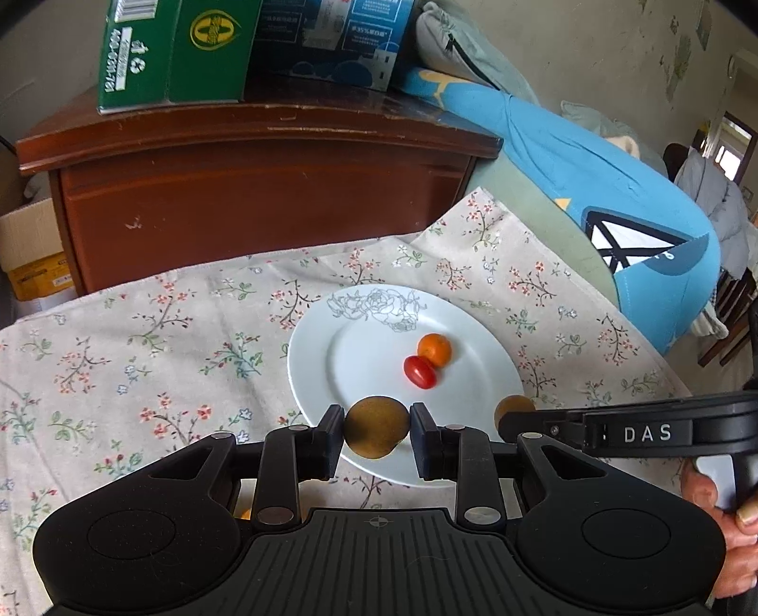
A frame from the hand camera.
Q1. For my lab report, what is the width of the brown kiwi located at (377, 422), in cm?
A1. 2.9

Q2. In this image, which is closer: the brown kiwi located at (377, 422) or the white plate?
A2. brown kiwi

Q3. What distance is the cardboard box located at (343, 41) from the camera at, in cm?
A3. 37.8

